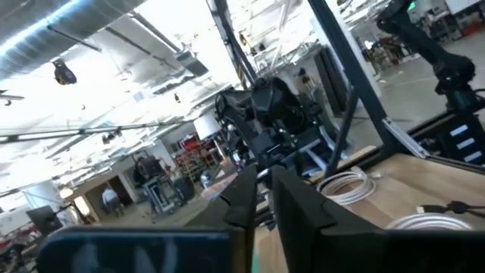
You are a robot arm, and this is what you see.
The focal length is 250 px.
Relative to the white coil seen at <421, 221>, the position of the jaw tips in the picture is higher.
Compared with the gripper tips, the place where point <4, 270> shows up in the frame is lower.
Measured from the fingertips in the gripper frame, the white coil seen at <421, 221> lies 0.287 metres to the right, 0.214 metres down and 0.240 metres forward.
